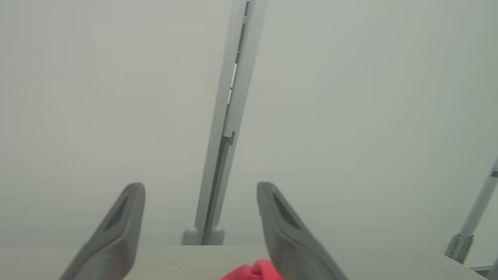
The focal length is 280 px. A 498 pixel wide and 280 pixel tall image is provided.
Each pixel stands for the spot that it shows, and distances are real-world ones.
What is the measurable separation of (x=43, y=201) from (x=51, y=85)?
0.250 metres

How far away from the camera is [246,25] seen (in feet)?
2.123

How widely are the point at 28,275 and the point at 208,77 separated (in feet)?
1.608

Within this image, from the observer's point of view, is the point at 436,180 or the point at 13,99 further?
the point at 436,180

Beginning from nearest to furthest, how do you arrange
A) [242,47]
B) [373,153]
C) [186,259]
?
[186,259]
[242,47]
[373,153]

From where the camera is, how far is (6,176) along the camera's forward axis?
19.84 inches

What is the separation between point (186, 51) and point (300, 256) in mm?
588

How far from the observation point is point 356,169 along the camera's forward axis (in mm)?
857

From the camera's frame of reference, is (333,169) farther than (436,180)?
No

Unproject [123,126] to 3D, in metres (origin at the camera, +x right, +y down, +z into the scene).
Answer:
(-0.266, -0.030, 0.579)

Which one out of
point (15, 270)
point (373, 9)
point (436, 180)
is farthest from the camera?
point (436, 180)

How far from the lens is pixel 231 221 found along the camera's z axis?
0.752m

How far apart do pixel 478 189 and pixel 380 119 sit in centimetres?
56.4

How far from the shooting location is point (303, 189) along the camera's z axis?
0.808 metres

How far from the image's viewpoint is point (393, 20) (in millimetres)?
774

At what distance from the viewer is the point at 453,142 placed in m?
0.974

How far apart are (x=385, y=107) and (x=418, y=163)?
242 millimetres

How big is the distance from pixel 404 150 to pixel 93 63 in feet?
2.829

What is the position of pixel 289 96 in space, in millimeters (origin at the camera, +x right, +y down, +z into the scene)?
(97, -103, 722)

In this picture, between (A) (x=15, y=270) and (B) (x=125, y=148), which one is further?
(B) (x=125, y=148)

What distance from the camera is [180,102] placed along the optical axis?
0.619 meters

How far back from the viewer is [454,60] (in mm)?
883

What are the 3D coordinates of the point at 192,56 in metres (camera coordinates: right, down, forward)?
(-0.119, -0.176, 0.608)
